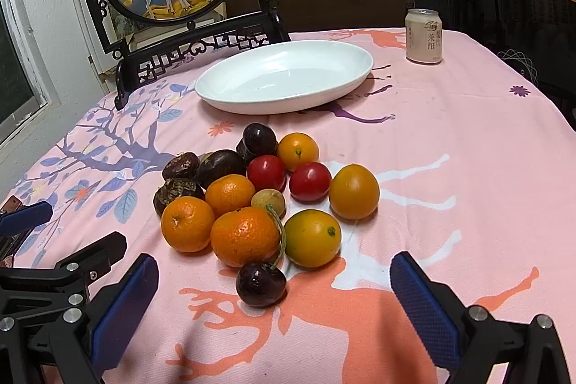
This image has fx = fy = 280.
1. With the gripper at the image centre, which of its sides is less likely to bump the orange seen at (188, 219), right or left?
right
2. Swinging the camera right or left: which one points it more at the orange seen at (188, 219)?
left
